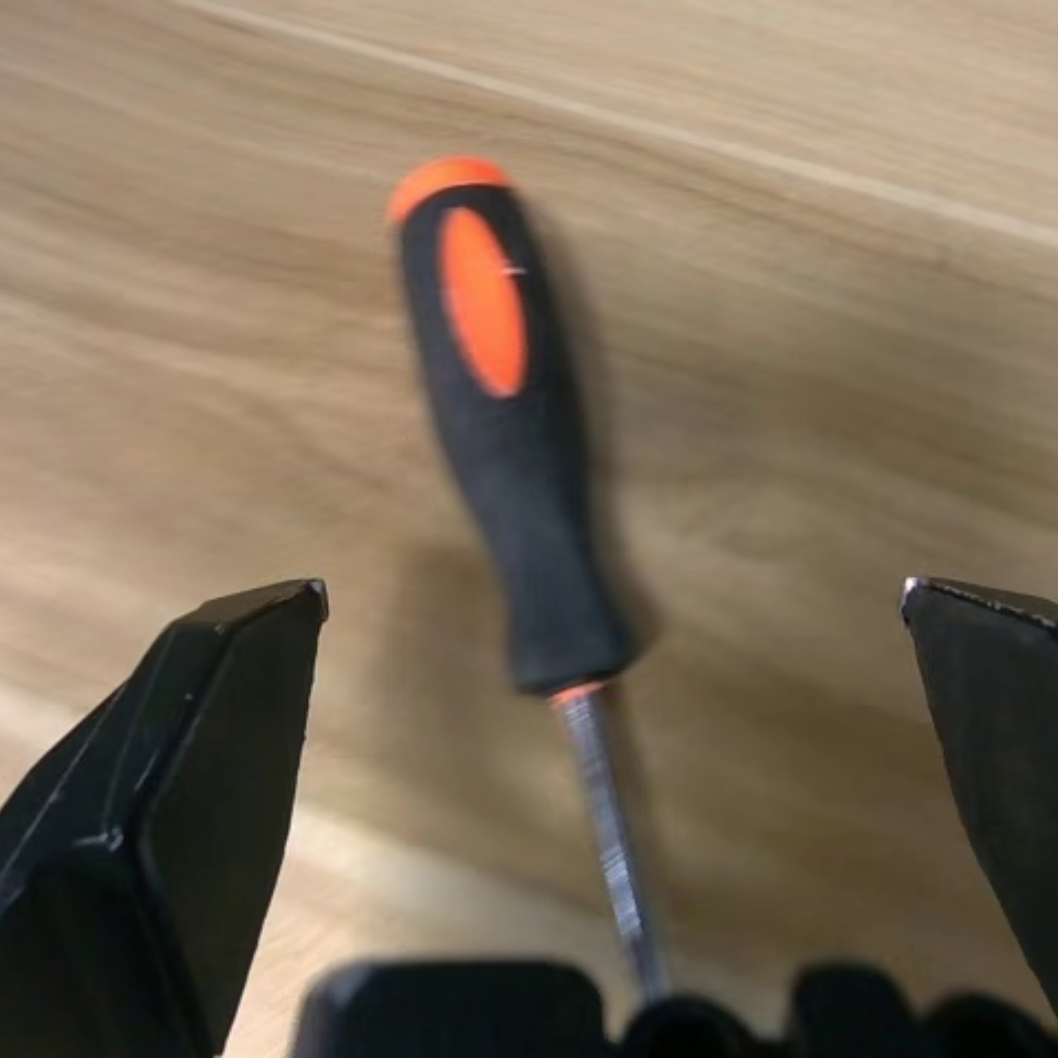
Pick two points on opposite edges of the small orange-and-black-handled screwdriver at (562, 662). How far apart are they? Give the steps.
Actual span ≈ 12.1 cm
Edges: (452, 162), (624, 944)
Span in the image = √((624 - 452)² + (944 - 162)²) = 801 px
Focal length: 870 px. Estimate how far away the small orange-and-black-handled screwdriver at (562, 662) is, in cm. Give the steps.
Depth = focal length · actual span / span in the image = 870 · 12.1 / 801 = 13.1 cm
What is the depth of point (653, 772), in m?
0.124
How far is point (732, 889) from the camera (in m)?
0.117
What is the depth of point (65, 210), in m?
0.161
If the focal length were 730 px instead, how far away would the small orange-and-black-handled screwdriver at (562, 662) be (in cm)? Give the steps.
Depth = focal length · actual span / span in the image = 730 · 12.1 / 801 = 11.0 cm
